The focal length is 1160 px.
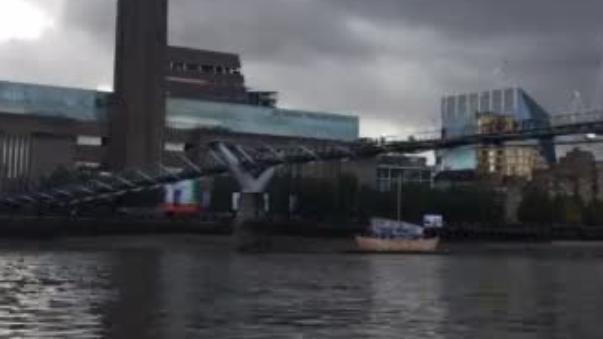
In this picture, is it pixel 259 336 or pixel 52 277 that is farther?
pixel 52 277

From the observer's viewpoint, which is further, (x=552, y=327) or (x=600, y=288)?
(x=600, y=288)

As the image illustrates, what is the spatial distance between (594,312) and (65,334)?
27.9m

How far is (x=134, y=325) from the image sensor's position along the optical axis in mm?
42602

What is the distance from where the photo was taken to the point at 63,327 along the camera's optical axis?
134 feet

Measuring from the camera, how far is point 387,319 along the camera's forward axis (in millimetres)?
48747

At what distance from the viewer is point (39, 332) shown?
3875 cm

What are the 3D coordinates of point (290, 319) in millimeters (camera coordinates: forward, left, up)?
(47210, 446, -6092)

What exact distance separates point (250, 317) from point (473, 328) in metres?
9.21

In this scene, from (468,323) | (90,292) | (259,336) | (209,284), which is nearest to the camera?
(259,336)

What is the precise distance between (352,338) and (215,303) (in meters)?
17.1

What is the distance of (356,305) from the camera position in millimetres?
57363

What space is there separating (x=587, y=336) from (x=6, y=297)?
27718 millimetres

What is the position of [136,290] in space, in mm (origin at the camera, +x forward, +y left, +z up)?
(65194, 9250, -6777)

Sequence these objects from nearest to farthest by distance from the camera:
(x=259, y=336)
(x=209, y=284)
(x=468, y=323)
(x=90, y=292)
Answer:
(x=259, y=336)
(x=468, y=323)
(x=90, y=292)
(x=209, y=284)

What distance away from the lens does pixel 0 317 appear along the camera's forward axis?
4407 centimetres

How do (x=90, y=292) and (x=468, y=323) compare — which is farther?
(x=90, y=292)

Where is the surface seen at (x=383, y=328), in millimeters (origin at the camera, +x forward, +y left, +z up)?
(44235, -3135, -6055)

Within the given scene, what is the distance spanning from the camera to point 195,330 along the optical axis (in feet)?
135

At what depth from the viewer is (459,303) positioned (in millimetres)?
59962

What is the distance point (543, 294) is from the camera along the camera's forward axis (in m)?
70.0

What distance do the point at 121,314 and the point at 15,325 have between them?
23.6 ft

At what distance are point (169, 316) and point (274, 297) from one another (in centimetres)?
1472
